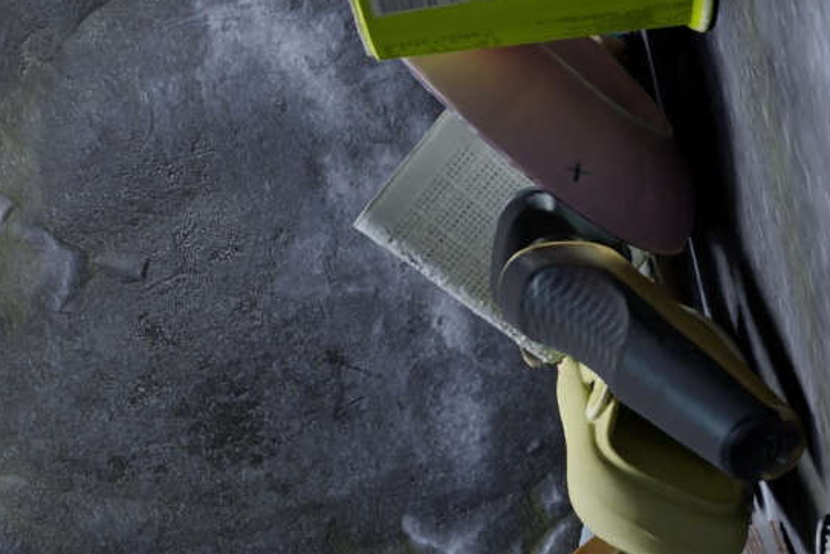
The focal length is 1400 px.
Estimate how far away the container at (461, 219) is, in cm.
66.7
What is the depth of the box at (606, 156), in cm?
74.6
